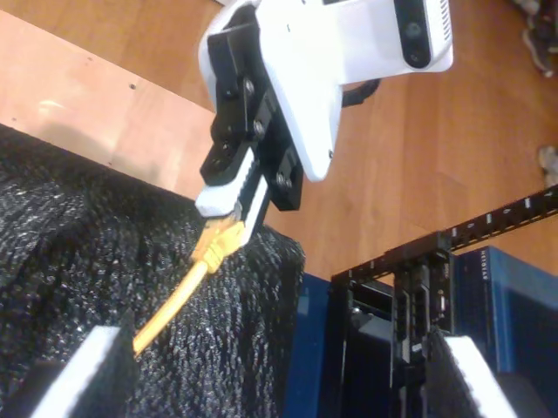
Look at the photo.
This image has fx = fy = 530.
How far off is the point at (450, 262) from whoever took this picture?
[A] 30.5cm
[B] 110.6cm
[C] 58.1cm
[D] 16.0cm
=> [C] 58.1cm
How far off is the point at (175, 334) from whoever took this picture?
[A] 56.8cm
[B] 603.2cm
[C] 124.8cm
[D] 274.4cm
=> [A] 56.8cm
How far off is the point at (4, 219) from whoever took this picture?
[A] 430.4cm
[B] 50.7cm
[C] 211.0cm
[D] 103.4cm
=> [B] 50.7cm
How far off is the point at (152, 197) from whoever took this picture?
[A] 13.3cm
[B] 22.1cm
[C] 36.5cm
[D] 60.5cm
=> [D] 60.5cm
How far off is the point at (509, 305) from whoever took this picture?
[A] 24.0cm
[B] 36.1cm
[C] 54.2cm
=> [C] 54.2cm
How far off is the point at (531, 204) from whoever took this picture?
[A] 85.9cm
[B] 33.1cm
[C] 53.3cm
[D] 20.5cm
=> [C] 53.3cm
